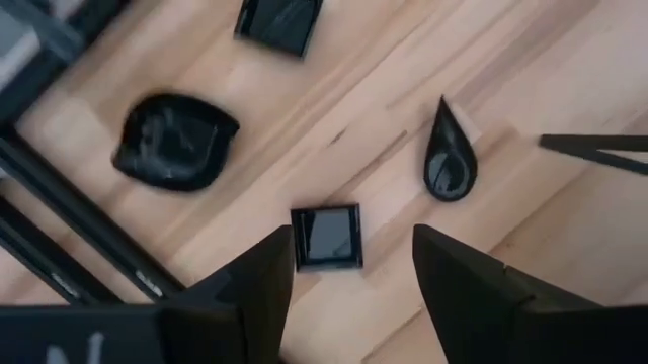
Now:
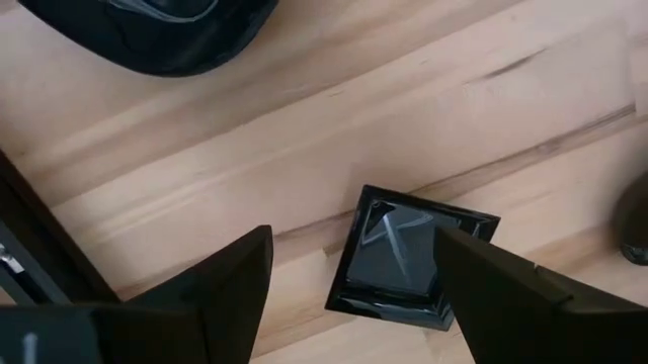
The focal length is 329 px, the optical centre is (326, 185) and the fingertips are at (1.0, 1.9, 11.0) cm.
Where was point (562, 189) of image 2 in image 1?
[393, 180]
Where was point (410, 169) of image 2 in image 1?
[315, 194]
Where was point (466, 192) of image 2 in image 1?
[347, 196]
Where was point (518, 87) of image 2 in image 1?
[347, 142]
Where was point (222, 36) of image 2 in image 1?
[212, 169]
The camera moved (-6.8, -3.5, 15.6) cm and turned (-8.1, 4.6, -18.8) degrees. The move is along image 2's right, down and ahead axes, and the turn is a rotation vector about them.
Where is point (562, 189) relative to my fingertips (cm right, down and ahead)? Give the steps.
In image 1: (393, 180)
Lens distortion: small
Corrected for the turn = (393, 180) rotated by (8.1, -4.6, 18.8) degrees = (372, 152)
Shift in x = 372 - 562 = -190 px
Pixels from centre = 372 - 326 = 46 px
Depth = (focal length * move right - pixels from centre * move ahead) / shift = (329 * (-6.8) - 46 * 15.6) / (-190) = (-2237.2 - 717.6) / (-190) = -2954.8 / (-190) = 15.6 cm
Right of the camera = (x - centre x) * depth / focal length = (562 - 326) * 15.6 / 329 = 11.2 cm
Down from the camera = (y - centre y) * depth / focal length = (189 - 185) * 15.6 / 329 = 0.2 cm
From the fingertips = (right, down, depth) - fingertips = (11.2, 0.2, 15.6) - (1.0, 1.9, 11.0) = (10.2, -1.7, 4.6) cm
Between the fingers? no
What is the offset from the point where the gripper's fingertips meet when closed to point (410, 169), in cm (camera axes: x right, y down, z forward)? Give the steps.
In image 1: (315, 194)
Lens distortion: small
Corrected for the turn = (315, 194) rotated by (8.1, -4.6, 18.8) degrees = (294, 140)
Shift in x = 294 - 410 = -116 px
Pixels from centre = 294 - 326 = -32 px
Depth = (focal length * move right - pixels from centre * move ahead) / shift = (329 * (-6.8) - (-32) * 15.6) / (-116) = (-2237.2 - (-499.2)) / (-116) = -1738 / (-116) = 15.0 cm
Right of the camera = (x - centre x) * depth / focal length = (410 - 326) * 15.0 / 329 = 3.8 cm
Down from the camera = (y - centre y) * depth / focal length = (169 - 185) * 15.0 / 329 = -0.7 cm
From the fingertips = (right, down, depth) - fingertips = (3.8, -0.7, 15.0) - (1.0, 1.9, 11.0) = (2.8, -2.6, 4.0) cm
Between the fingers? no
